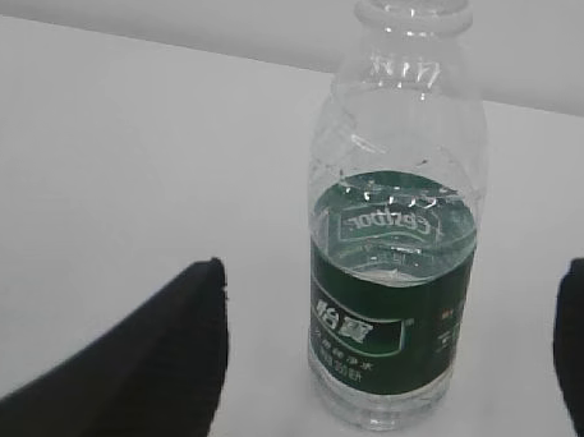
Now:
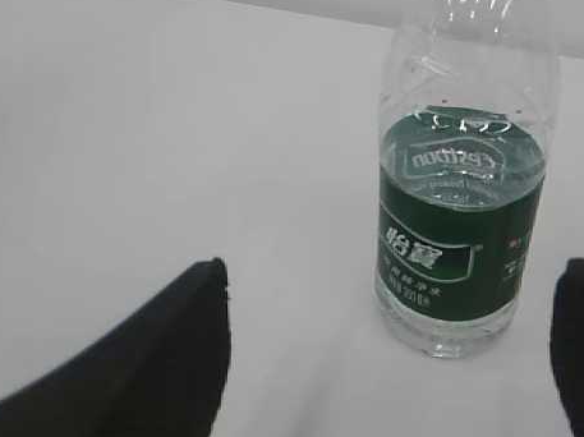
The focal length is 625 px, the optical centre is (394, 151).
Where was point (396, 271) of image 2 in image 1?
[327, 344]
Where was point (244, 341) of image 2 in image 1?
hidden
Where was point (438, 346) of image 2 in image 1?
[372, 420]
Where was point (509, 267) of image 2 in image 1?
[442, 338]
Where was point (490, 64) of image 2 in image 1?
[417, 139]
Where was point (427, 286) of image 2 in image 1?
[358, 361]
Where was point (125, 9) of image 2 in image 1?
[53, 57]
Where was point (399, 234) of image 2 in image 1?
[329, 307]
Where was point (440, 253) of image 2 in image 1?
[370, 328]
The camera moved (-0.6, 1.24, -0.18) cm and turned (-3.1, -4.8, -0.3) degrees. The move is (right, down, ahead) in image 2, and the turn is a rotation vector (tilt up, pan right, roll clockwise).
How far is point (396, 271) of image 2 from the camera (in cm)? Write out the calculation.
In image 1: (327, 344)
Lens distortion: small
With the camera's turn undone = (327, 344) rotated by (3.1, 4.8, 0.3) degrees = (379, 306)
Parallax in y = 306 - 271 = 35 px
Pixels from centre = 306 - 151 = 155 px
Depth = (focal length * move down - pixels from centre * move ahead) / parallax = (625 * 1.24 - 155 * (-0.18)) / 35 = (775 - (-27.9)) / 35 = 802.9 / 35 = 22.9 cm
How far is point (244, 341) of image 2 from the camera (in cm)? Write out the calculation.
In image 1: hidden, so can't triangulate
Estimated depth ~ 24.9 cm
